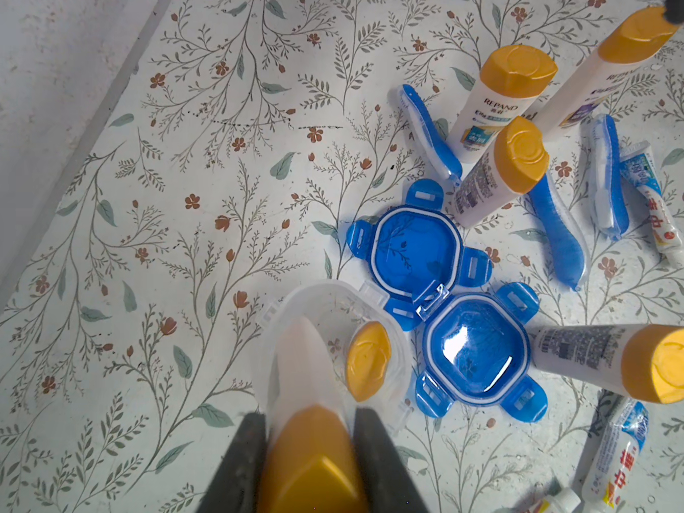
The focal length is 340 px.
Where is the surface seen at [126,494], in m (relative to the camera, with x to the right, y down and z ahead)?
(-0.190, 0.196, 0.302)

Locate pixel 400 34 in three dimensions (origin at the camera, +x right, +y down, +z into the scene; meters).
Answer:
(0.060, -0.218, 0.350)

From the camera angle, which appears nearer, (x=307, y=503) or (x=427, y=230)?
(x=307, y=503)

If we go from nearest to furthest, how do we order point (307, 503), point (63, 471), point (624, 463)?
point (307, 503), point (624, 463), point (63, 471)

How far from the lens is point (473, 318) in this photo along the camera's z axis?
30.4cm

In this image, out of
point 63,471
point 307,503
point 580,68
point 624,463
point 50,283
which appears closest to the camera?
point 307,503

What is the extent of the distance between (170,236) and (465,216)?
0.919 feet

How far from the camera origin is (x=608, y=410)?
0.295m

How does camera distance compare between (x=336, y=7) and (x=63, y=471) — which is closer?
(x=63, y=471)

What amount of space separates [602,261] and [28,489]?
0.545m

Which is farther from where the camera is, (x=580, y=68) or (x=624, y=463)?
(x=624, y=463)

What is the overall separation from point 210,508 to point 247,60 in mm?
387

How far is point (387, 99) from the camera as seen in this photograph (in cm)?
34.1

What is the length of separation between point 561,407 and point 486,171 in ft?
0.630

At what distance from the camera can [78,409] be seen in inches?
12.36

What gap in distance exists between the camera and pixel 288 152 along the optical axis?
33.7cm

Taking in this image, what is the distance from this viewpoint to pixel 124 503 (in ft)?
0.989

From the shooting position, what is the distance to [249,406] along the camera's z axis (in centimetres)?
30.7

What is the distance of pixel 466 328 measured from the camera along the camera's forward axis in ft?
0.995

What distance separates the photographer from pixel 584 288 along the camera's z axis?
0.306m

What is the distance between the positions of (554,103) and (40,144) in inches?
18.91

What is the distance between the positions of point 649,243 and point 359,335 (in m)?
0.282

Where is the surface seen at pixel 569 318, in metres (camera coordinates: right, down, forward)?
(0.188, 0.047, 0.303)
